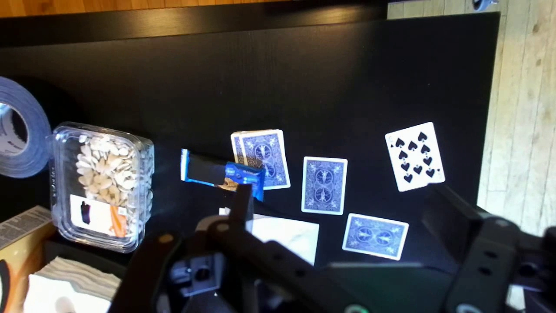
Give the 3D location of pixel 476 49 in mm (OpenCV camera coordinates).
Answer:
(247, -138, 400)

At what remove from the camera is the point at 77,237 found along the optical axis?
0.491 meters

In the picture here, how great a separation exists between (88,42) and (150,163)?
203mm

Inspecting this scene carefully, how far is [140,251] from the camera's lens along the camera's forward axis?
0.335 feet

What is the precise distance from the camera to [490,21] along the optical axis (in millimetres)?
390

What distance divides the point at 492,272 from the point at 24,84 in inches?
25.67

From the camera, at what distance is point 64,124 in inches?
17.62

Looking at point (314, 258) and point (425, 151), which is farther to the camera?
point (314, 258)

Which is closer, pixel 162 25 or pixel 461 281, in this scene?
pixel 461 281

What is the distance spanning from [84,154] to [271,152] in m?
0.271

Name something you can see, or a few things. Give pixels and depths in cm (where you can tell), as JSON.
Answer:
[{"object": "tape roll", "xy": [32, 130], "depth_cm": 47.8}, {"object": "spade card", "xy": [415, 156], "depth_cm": 44.8}, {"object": "blue-backed card", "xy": [324, 186], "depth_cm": 48.2}, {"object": "clear seed box", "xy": [104, 187]}, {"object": "small deck", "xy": [274, 147], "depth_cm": 47.1}, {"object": "blue snack wrapper", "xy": [245, 174], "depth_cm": 47.9}]

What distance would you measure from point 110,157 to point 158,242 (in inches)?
16.06

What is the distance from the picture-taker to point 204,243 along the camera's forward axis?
4.42 inches

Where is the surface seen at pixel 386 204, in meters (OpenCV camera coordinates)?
(0.158, 0.069, 0.474)

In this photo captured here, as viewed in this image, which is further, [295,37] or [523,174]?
[523,174]

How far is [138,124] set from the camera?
0.505m

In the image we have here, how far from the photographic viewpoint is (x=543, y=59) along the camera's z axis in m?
1.009

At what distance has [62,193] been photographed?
0.474 metres
